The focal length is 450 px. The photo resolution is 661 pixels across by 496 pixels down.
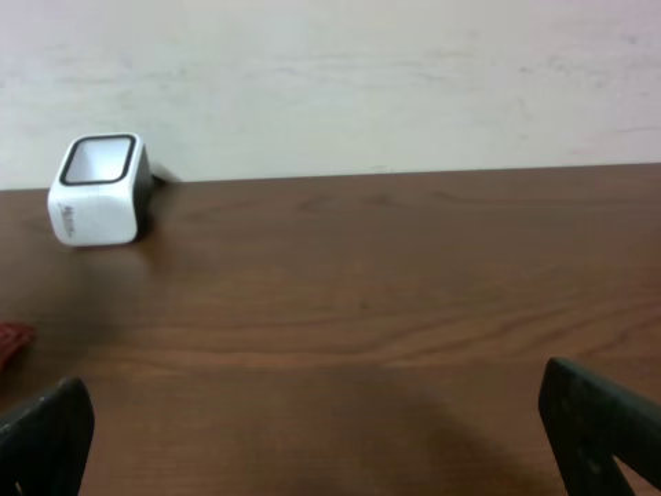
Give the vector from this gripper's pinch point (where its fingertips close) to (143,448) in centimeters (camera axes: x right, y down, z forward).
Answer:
(-10.8, 8.8, 17.1)

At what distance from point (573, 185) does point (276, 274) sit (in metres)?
0.407

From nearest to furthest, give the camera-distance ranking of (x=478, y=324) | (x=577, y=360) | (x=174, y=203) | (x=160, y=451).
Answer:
(x=160, y=451) → (x=577, y=360) → (x=478, y=324) → (x=174, y=203)

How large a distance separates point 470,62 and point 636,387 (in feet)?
1.320

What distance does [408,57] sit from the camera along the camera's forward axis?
54.3 centimetres

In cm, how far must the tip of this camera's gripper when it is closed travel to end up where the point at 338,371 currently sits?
23.1

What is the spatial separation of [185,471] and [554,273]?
1.142ft

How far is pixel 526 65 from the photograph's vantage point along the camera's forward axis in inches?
21.92

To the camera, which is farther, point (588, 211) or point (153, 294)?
point (588, 211)

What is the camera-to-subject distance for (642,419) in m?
0.071

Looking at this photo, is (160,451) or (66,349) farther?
(66,349)

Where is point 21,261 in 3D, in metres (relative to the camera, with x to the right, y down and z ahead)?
(-0.322, 0.014, 0.444)

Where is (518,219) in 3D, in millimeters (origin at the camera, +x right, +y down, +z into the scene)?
(207, -31, 505)

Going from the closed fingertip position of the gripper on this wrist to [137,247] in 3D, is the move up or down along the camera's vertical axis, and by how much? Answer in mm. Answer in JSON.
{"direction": "up", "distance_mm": 35}

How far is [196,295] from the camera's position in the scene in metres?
0.395

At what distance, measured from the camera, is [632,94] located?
0.583 metres

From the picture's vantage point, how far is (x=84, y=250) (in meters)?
0.462

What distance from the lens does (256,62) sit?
0.535 meters

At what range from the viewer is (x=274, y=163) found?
1.978 ft

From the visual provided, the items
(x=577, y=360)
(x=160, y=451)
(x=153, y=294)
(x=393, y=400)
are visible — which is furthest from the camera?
(x=153, y=294)

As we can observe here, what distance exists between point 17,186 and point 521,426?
670 millimetres

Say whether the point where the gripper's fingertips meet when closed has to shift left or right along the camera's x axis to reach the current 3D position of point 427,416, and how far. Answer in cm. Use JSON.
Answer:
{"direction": "right", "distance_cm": 6.7}

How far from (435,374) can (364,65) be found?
38.6cm

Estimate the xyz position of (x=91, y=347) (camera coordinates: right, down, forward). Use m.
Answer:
(-0.188, 0.079, 0.339)

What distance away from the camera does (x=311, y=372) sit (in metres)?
0.318

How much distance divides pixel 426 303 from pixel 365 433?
0.138m

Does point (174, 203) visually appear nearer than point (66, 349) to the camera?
No
